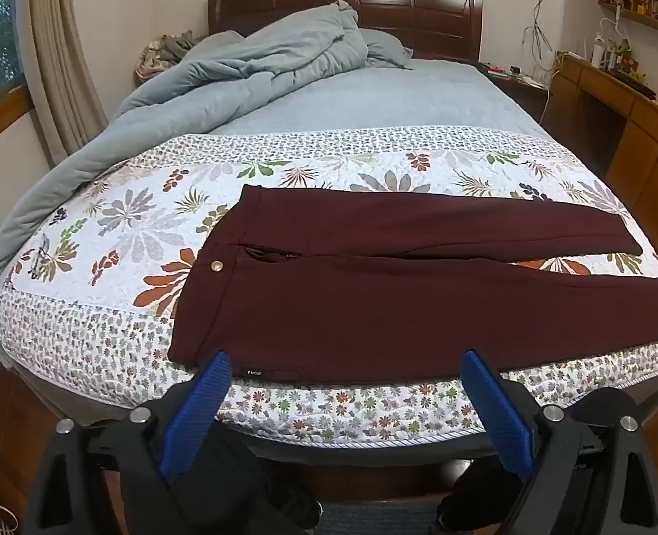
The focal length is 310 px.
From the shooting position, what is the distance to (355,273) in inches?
16.32

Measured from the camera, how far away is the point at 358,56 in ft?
3.892

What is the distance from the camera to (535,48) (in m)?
1.401

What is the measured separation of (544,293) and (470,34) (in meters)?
1.945

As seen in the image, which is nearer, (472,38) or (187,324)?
(187,324)

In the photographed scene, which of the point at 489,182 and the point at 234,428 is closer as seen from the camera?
the point at 234,428

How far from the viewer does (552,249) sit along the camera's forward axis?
41.4cm

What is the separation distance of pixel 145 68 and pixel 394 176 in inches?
77.90

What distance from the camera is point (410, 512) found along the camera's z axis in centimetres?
56.8

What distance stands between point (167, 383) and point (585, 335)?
0.580 meters

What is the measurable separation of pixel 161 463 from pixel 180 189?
0.687 metres

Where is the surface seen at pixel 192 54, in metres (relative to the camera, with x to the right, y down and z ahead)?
(-0.795, -1.193, 1.274)

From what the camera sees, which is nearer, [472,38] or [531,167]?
[531,167]

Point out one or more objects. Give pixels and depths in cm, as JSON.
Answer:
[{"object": "crumpled grey-blue duvet", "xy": [227, 77], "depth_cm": 97.9}, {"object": "small metal button", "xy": [217, 266], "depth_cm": 43.3}, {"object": "floral quilt", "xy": [113, 226], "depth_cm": 53.7}]

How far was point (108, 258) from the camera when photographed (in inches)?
18.25

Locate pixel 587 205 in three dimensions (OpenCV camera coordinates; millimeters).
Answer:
(595, -143, 498)

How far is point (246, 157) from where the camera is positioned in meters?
0.735

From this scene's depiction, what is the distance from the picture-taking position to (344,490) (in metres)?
0.619
